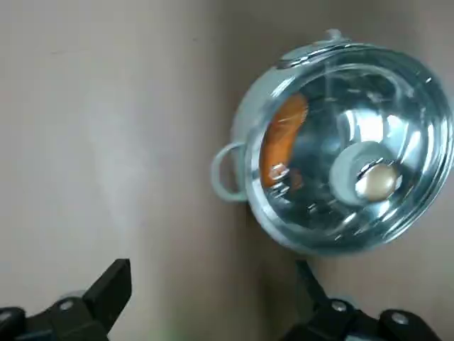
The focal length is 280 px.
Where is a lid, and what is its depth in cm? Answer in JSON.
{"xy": [349, 152], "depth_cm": 27.7}
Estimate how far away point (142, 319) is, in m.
0.52
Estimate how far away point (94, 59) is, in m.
0.37
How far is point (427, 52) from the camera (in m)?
0.41
